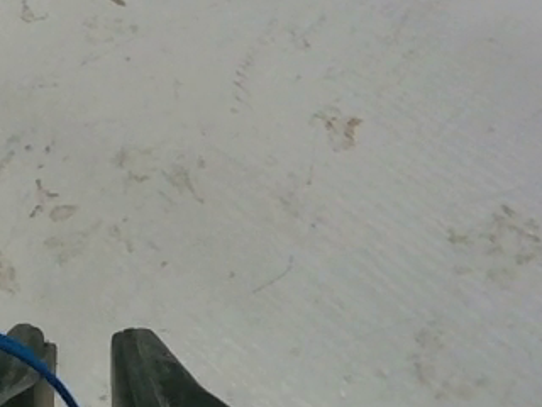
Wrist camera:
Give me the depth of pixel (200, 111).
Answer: 29.1 centimetres.
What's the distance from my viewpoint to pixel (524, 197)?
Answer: 25.9 centimetres.
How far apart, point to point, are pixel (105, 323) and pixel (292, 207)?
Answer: 7.6 centimetres.
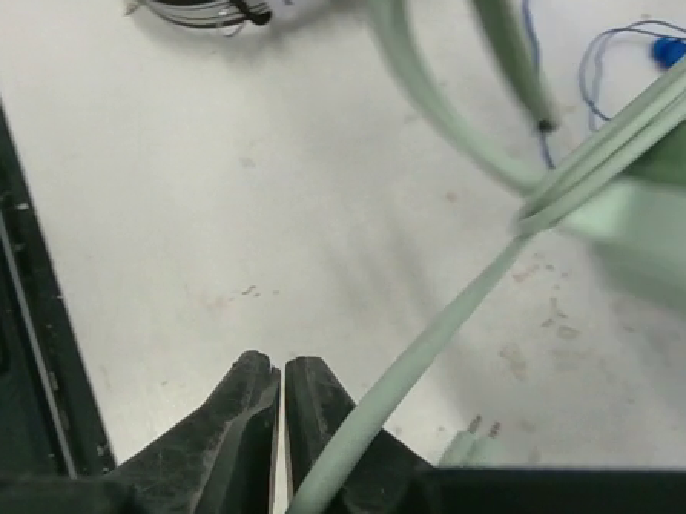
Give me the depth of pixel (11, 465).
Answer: 36.4 centimetres.
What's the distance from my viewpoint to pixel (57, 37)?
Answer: 46.2 centimetres.
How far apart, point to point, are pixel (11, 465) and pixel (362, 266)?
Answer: 23.4 centimetres.
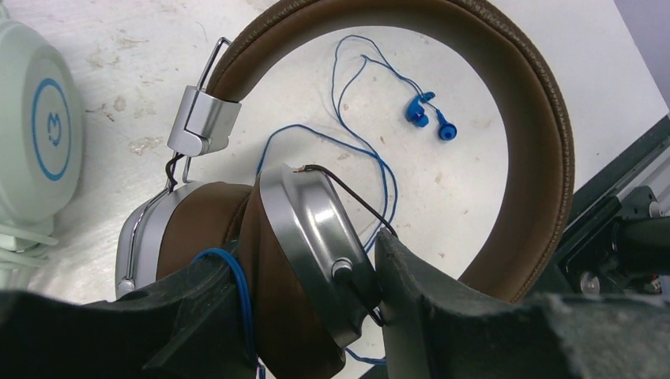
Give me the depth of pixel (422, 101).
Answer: 32.6 centimetres.
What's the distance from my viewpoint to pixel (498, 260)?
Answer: 14.3 centimetres.
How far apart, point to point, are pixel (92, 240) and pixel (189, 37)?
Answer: 16.0 centimetres.
